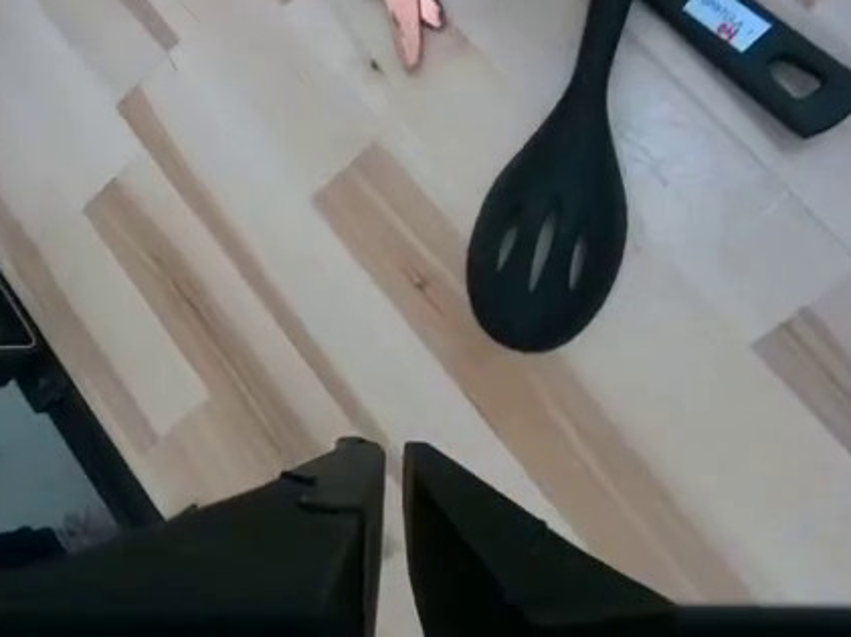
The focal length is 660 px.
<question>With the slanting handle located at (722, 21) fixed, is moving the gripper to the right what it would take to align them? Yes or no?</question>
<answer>yes</answer>
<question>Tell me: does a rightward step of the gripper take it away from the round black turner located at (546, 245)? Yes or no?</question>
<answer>no</answer>
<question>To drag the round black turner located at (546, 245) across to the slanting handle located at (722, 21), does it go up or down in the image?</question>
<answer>up</answer>
